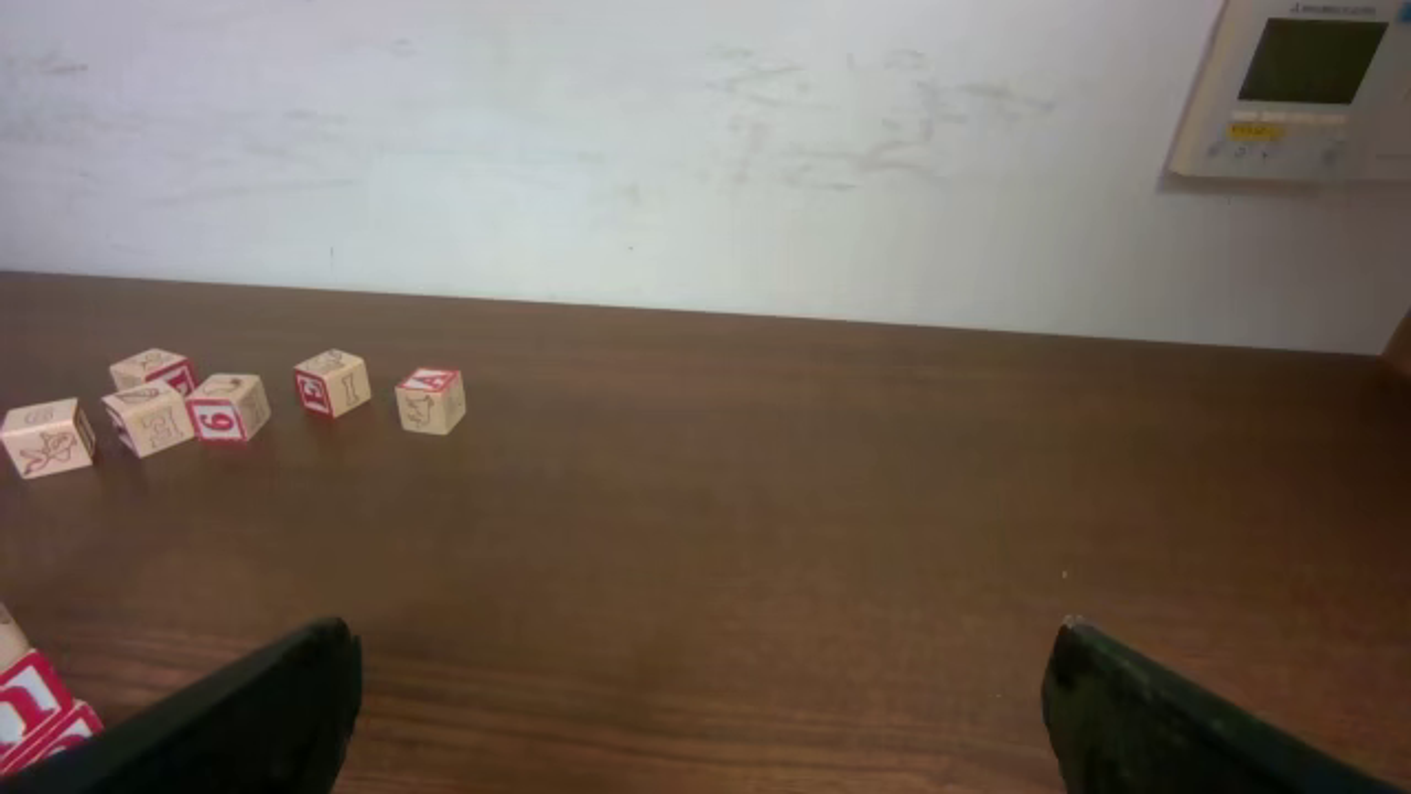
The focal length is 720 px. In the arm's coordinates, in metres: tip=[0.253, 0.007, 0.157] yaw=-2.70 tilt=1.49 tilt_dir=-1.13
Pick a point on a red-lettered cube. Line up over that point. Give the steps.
Red-lettered cube: at (331, 376)
Where the gripper would land: below the picture
Offset right in the picture ≈ -0.228 m
Offset up in the picture ≈ 0.325 m
Picture right, in the arm's axes = (cos(yaw), sin(yaw)) = (cos(-2.70), sin(-2.70)) = (-0.904, -0.427)
Picture up, in the arm's axes = (-sin(yaw), cos(yaw)) = (0.427, -0.904)
Move = offset right × picture right + offset up × picture up = -0.228 × (-0.904, -0.427) + 0.325 × (0.427, -0.904) = (0.345, -0.196) m
Target = tip + move = (0.253, 0.007) + (0.345, -0.196) = (0.598, -0.189) m
Distance to move = √(0.345² + (-0.196)²) = 0.397 m
Already lined up (within 0.02 m)? 0.397 ≥ 0.02, so no
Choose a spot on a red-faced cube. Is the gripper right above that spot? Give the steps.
Red-faced cube: at (228, 404)
Where the gripper would land: below the picture
Offset right in the picture ≈ -0.274 m
Offset up in the picture ≈ 0.291 m
Picture right, in the arm's axes = (cos(yaw), sin(yaw)) = (cos(-2.70), sin(-2.70)) = (-0.904, -0.427)
Picture up, in the arm's axes = (-sin(yaw), cos(yaw)) = (0.427, -0.904)
Move = offset right × picture right + offset up × picture up = -0.274 × (-0.904, -0.427) + 0.291 × (0.427, -0.904) = (0.372, -0.146) m
Target = tip + move = (0.253, 0.007) + (0.372, -0.146) = (0.625, -0.139) m
Distance to move = √(0.372² + (-0.146)²) = 0.400 m
Lined up (within 0.02 m)? 0.400 ≥ 0.02, so no
